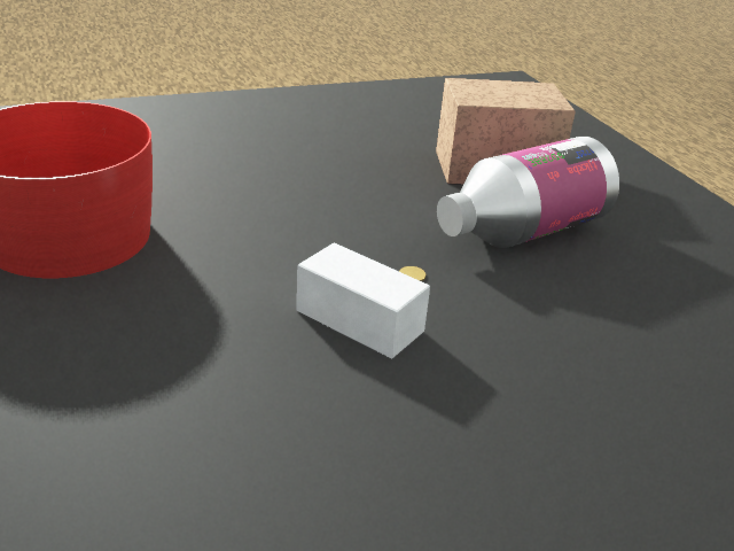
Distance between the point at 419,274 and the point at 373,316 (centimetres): 9.5
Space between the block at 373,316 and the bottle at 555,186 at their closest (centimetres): 8.4
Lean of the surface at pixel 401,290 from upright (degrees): 90
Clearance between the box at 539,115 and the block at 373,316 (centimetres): 19.6
